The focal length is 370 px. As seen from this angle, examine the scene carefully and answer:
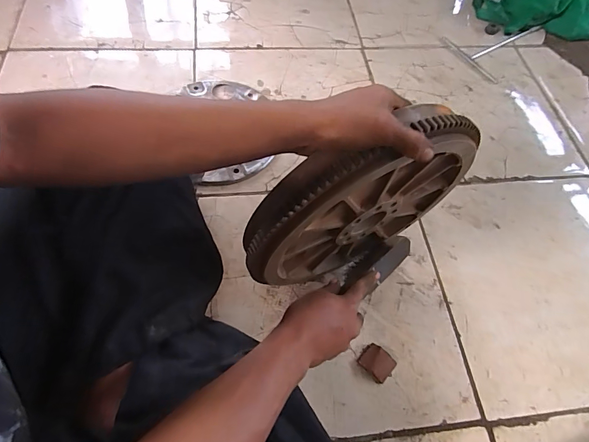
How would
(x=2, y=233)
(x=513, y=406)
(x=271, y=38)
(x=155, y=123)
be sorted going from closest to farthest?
1. (x=155, y=123)
2. (x=2, y=233)
3. (x=513, y=406)
4. (x=271, y=38)

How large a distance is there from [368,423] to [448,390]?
5.06 inches

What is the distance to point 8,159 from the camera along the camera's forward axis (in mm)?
279

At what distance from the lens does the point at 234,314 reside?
0.574m

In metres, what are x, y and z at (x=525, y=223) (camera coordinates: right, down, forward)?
(0.427, 0.004, 0.702)

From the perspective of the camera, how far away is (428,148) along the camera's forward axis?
0.337 meters

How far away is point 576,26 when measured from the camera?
3.126 ft

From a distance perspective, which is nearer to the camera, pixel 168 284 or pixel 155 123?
pixel 155 123

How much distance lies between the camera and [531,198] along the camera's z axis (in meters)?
0.738

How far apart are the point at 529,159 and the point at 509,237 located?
0.692 ft

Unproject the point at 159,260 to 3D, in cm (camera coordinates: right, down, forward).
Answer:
(-16.8, 4.9, 45.8)

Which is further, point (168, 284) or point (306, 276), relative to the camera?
point (306, 276)

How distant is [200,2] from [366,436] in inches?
40.25

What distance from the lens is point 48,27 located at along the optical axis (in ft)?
2.739

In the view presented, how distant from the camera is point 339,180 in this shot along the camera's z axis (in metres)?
0.338

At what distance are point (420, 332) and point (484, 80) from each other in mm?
639

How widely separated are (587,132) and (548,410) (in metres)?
0.613

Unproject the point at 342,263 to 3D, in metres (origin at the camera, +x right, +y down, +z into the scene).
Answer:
(0.076, 0.069, 0.602)

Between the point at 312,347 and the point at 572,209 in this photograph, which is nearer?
the point at 312,347

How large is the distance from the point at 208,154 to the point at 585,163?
821mm

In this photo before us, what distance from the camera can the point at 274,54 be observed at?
88.3 centimetres

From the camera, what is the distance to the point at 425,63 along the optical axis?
2.999 ft

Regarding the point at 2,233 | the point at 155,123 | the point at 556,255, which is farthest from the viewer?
the point at 556,255
